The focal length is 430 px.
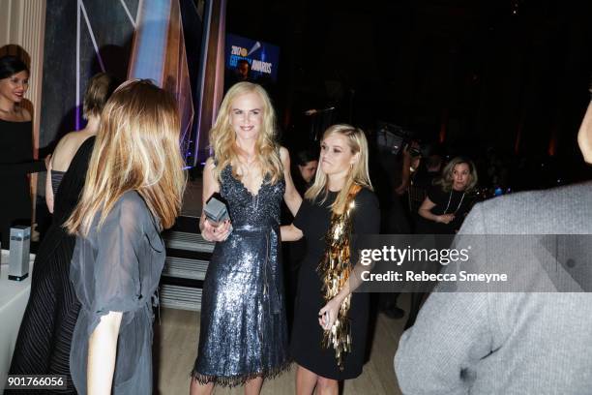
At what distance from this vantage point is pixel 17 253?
6.02 ft

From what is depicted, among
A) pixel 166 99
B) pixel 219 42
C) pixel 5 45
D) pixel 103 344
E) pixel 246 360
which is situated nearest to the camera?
pixel 103 344

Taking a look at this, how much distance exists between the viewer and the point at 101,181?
4.00ft

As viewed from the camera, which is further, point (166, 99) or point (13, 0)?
point (13, 0)

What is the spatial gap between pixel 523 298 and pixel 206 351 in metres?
1.74

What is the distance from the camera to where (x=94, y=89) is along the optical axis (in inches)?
102

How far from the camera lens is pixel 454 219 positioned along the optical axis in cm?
379

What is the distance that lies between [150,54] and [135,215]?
175 inches

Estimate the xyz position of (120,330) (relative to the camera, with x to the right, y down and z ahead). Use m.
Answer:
(-0.50, 0.38, 1.23)

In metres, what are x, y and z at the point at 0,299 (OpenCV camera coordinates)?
(-1.16, 0.40, 1.69)

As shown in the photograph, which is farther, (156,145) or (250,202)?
(250,202)

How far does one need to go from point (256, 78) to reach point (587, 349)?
9583 millimetres

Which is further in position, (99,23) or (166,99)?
(99,23)

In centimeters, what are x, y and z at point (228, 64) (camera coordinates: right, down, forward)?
(-157, -310, 1005)

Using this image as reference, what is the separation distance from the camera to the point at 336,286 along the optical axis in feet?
6.76

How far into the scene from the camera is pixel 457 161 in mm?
3836

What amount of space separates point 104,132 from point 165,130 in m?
0.18

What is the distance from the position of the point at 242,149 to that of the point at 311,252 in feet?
2.15

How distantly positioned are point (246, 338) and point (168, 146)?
1.18 m

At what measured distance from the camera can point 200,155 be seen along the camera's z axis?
8.87 meters

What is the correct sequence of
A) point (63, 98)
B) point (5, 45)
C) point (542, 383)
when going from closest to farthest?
point (542, 383)
point (5, 45)
point (63, 98)

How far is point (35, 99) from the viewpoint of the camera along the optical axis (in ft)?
11.3

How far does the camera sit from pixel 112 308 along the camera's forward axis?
1.11m
